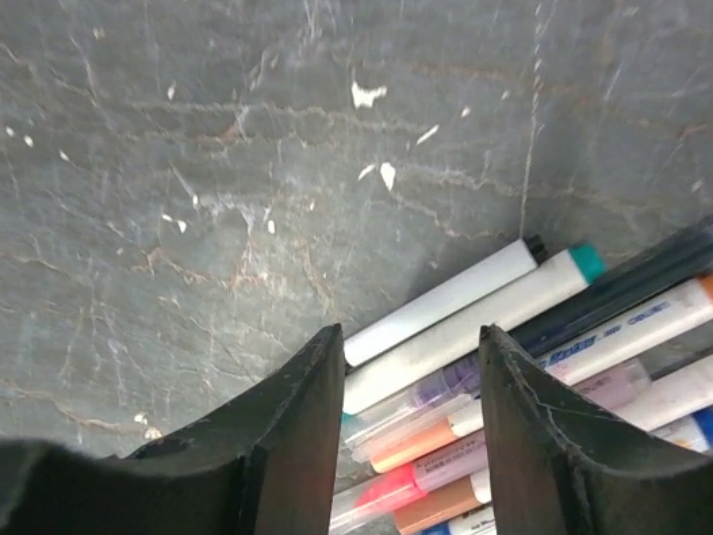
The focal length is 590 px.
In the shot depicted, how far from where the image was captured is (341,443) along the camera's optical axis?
0.205 m

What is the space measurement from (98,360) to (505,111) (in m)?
0.167

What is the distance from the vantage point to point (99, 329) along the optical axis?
218 millimetres

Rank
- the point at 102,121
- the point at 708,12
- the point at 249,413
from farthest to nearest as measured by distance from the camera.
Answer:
the point at 102,121 → the point at 708,12 → the point at 249,413

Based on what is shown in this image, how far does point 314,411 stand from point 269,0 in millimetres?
135

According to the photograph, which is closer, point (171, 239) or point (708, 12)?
point (708, 12)

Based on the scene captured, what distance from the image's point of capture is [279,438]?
0.263 ft

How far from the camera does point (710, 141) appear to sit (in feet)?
0.519

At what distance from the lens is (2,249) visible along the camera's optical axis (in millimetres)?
221

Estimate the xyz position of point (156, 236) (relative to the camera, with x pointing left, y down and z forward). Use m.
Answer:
(0.067, -0.011, 0.206)

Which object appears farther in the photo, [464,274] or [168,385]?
[168,385]

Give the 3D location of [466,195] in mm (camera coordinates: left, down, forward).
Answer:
(-34, -22, 178)

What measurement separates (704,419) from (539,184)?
8.6cm

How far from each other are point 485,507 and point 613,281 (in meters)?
0.085

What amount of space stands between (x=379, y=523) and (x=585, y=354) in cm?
9.7

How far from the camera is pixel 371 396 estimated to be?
7.46 inches

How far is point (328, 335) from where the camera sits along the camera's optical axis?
13.4 centimetres

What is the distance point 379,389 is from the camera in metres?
0.188

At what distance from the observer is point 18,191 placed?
0.706ft

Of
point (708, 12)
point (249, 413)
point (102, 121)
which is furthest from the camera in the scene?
point (102, 121)

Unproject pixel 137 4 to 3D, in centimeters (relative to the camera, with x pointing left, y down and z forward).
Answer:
(6.8, -8.3, 19.2)

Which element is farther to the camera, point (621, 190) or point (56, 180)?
point (56, 180)

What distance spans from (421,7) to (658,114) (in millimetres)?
76
